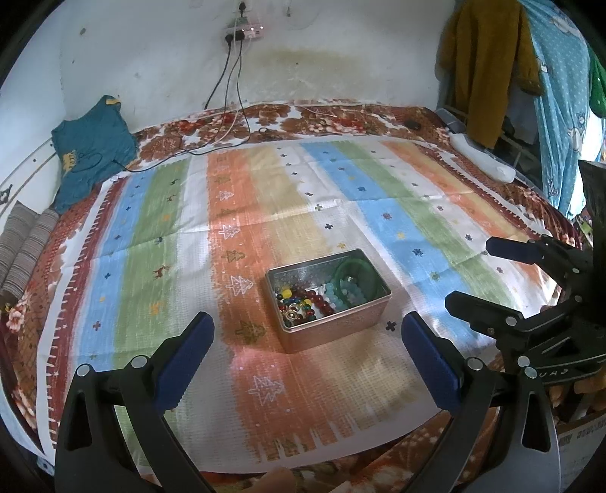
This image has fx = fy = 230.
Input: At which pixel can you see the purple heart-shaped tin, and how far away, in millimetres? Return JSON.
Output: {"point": null, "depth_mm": null}
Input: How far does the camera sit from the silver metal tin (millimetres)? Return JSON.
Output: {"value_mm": 261}
